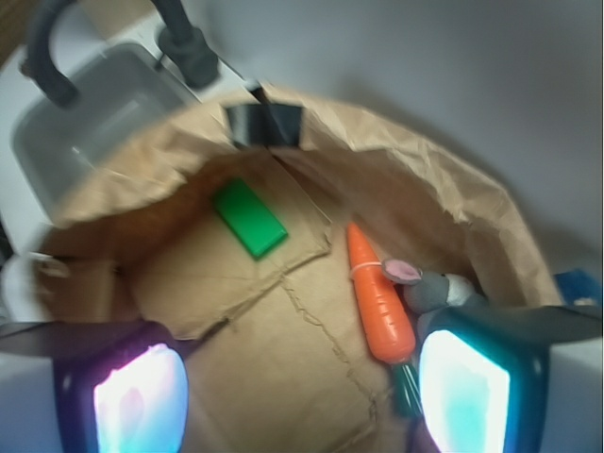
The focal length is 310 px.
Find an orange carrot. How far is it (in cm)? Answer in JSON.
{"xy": [377, 302], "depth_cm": 19.6}
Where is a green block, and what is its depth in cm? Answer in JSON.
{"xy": [248, 218], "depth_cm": 22.9}
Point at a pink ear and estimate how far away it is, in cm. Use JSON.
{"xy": [401, 271], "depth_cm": 17.8}
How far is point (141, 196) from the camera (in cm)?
14.6
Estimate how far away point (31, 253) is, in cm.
11.1
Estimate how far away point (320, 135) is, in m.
0.15
